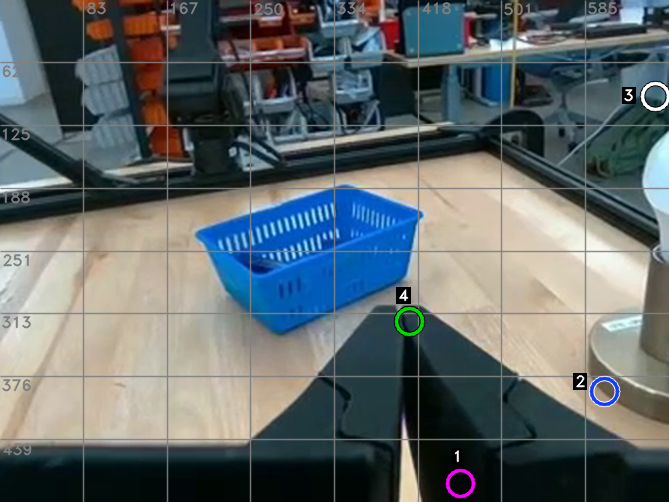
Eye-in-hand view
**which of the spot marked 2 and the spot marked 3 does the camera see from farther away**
The spot marked 3

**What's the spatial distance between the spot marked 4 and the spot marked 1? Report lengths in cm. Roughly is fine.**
About 3 centimeters

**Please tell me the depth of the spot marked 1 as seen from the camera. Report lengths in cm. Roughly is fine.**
About 7 centimeters

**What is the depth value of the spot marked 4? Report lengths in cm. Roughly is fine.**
About 10 centimeters

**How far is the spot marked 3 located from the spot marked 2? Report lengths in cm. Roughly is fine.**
About 288 centimeters

